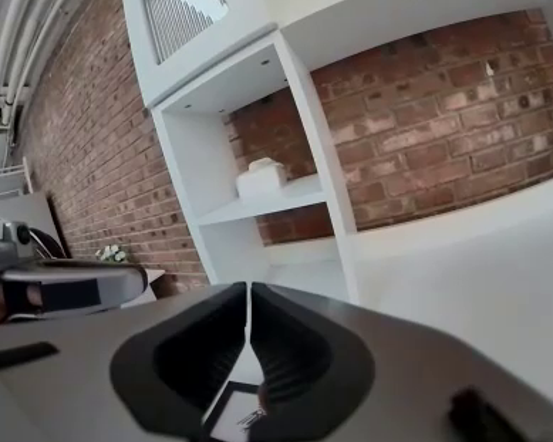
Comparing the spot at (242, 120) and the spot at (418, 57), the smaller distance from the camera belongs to the spot at (418, 57).
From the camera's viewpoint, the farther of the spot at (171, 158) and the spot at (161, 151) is the spot at (161, 151).
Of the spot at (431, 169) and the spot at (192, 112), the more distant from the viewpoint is the spot at (431, 169).
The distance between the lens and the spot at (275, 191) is 44.0 cm.
